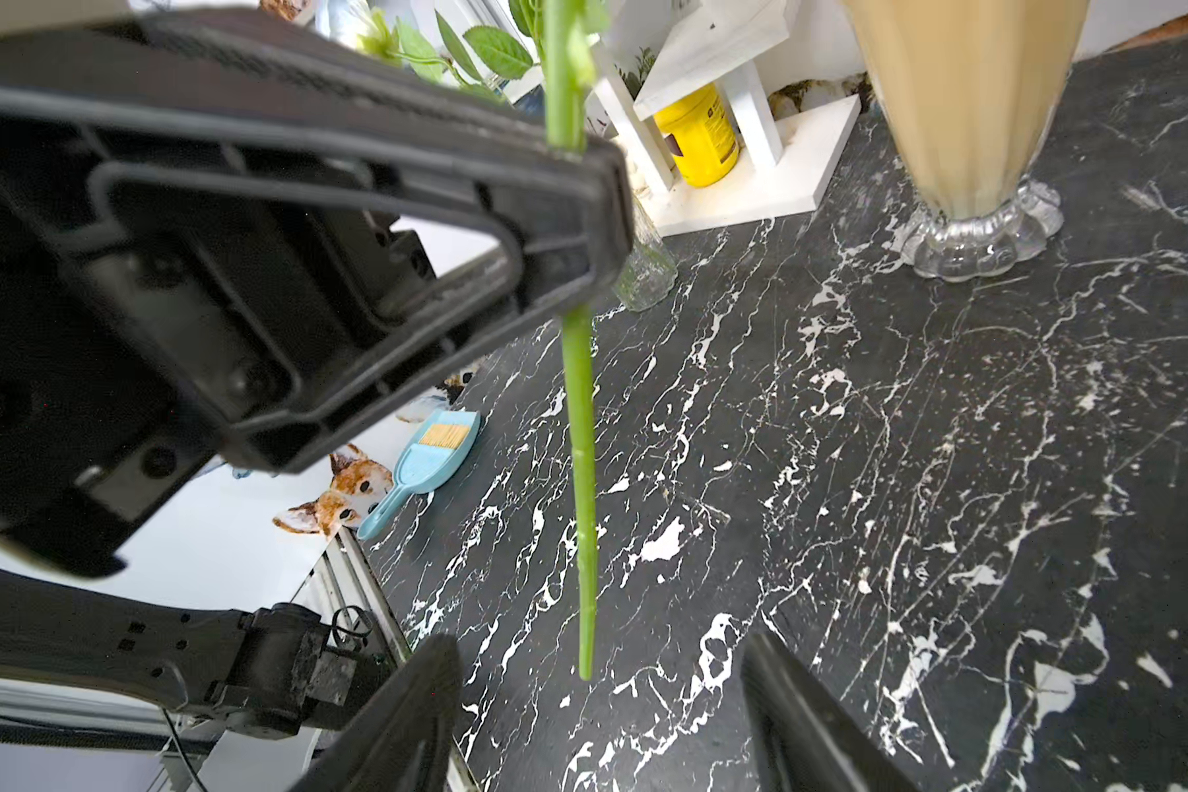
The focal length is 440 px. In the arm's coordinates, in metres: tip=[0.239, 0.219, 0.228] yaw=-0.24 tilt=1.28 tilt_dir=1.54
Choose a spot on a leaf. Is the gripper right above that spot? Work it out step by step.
Leaf: pixel (495, 45)
Spot straight below the gripper: (853, 771)
Error right in the image ≈ -0.058 m
Error up in the image ≈ 0.399 m
Image right, in the arm's axes = (cos(yaw), sin(yaw)) = (cos(-0.24), sin(-0.24)) = (0.971, -0.238)
Image up, in the arm's axes = (-sin(yaw), cos(yaw)) = (0.238, 0.971)
Move = error right · image right + error up · image up = -0.058 · (0.971, -0.238) + 0.399 · (0.238, 0.971) = (0.039, 0.401) m
Goal = tip + move = (0.239, 0.219) + (0.039, 0.401) = (0.278, 0.620) m
Distance to move = √(0.039² + 0.401²) = 0.403 m
Lined up (within 0.02 m)? 0.403 ≥ 0.02, so no
